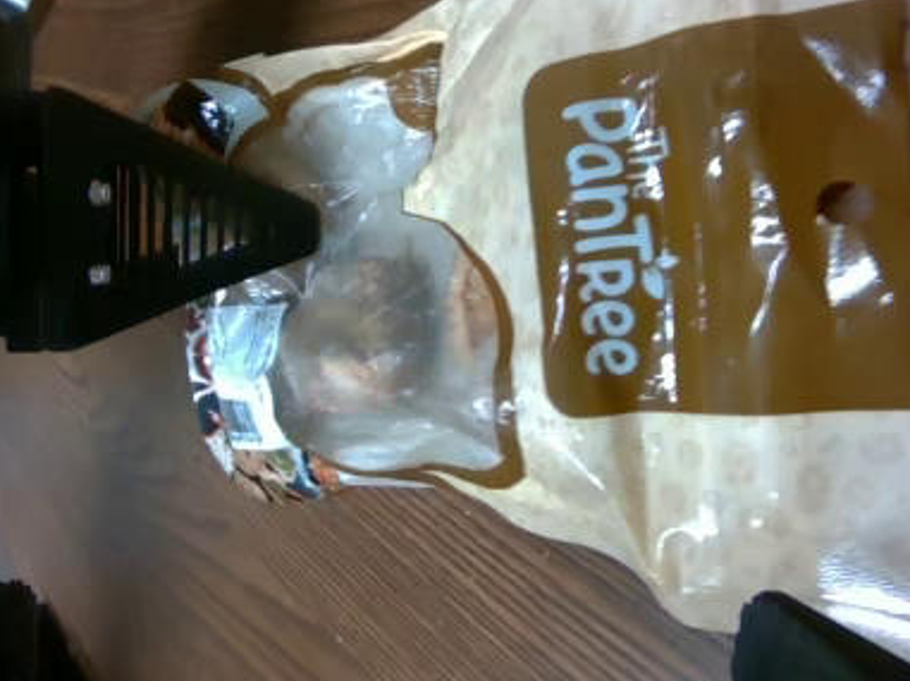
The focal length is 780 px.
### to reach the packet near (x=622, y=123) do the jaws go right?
yes

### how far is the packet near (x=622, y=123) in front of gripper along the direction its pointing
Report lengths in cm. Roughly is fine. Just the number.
9

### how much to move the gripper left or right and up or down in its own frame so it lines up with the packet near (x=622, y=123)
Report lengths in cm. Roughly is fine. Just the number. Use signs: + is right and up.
5, 5

